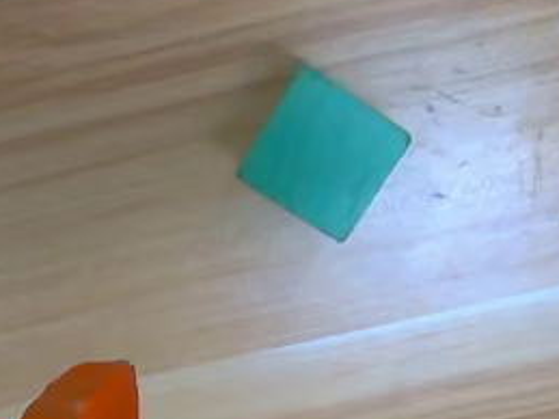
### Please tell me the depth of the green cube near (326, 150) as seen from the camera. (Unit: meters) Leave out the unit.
0.260

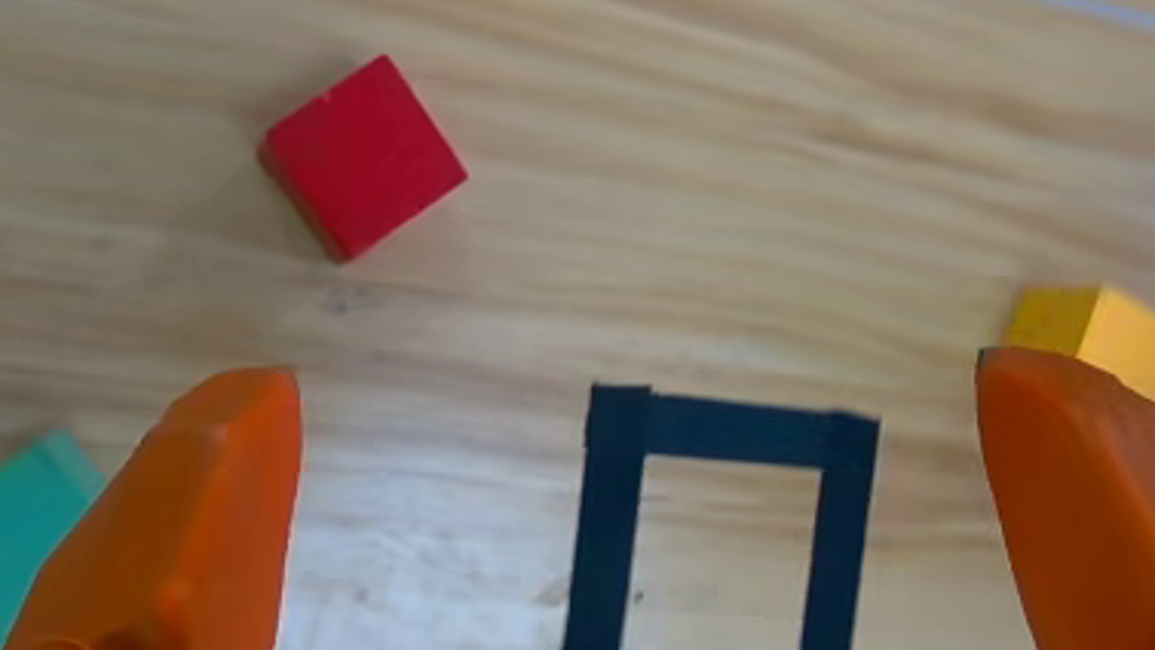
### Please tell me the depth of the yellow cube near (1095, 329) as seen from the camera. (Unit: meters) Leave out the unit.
0.383

